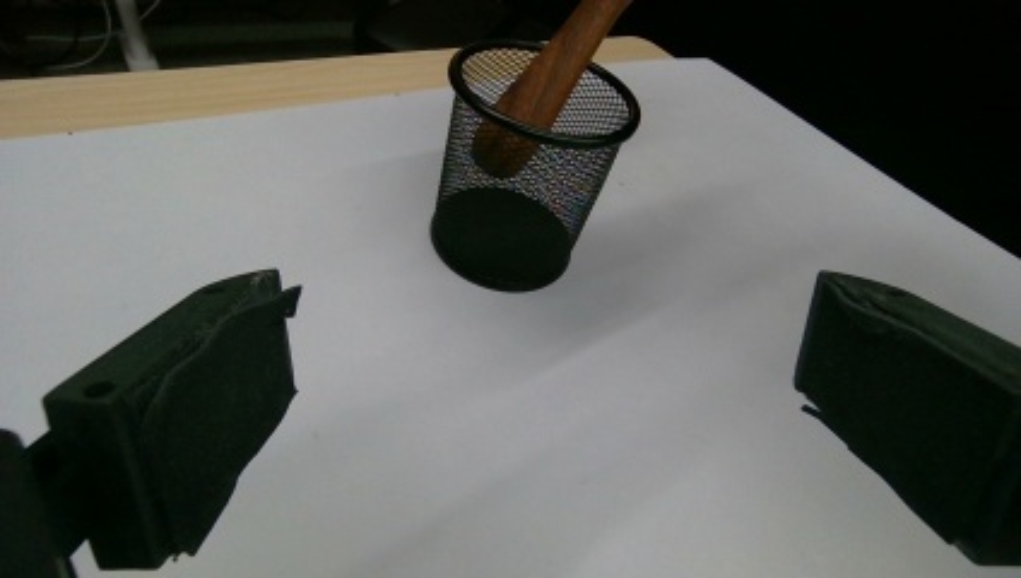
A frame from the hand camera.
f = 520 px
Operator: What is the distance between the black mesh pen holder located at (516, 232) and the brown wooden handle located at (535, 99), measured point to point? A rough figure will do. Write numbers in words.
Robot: six centimetres
